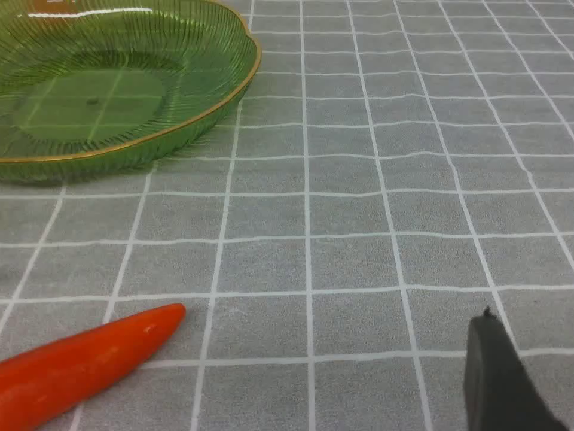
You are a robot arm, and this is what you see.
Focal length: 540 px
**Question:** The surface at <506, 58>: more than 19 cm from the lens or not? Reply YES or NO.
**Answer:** YES.

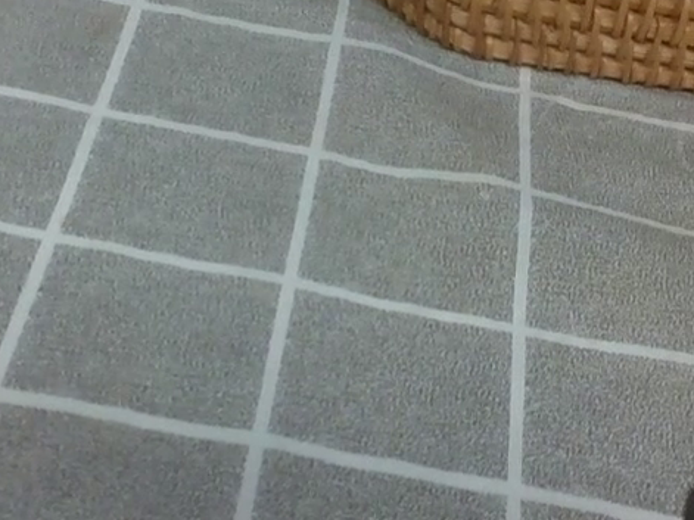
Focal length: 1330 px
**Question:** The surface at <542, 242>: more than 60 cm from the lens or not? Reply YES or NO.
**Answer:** NO.

